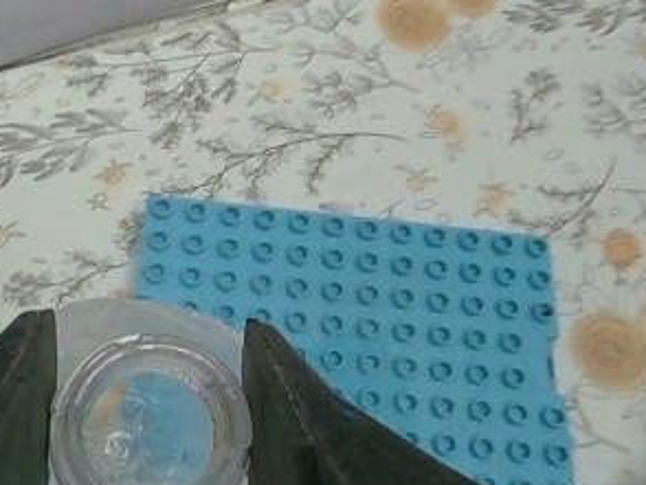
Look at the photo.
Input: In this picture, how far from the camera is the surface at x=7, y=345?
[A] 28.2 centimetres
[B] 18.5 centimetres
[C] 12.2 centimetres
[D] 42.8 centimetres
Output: C
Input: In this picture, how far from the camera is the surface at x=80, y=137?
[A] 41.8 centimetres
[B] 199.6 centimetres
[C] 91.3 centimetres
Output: A
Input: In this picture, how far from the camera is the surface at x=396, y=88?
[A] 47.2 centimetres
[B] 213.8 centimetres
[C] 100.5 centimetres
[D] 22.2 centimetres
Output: A
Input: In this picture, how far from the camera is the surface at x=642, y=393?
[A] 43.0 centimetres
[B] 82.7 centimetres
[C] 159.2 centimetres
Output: A
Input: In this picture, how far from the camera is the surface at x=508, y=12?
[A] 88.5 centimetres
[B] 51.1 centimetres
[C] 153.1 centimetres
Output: B
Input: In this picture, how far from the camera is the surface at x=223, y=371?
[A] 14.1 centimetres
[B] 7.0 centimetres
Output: A
